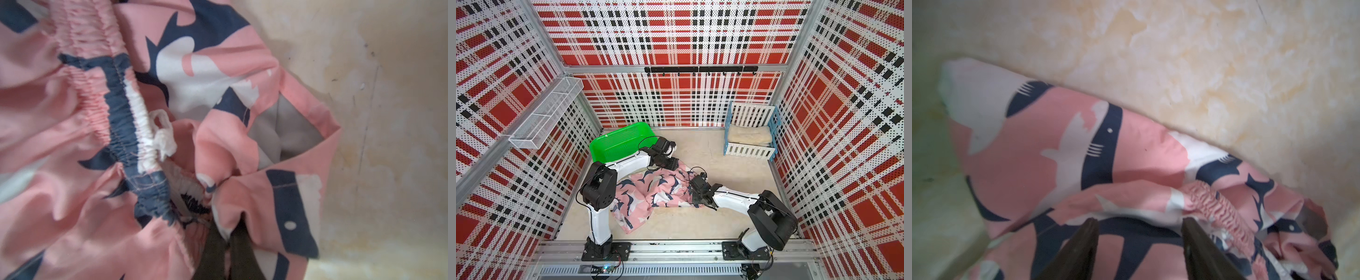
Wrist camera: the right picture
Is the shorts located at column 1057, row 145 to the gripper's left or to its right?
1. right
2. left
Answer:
2
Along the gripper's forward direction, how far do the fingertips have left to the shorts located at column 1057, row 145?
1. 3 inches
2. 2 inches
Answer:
2
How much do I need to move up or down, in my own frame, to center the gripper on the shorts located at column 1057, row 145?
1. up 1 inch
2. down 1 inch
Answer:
1
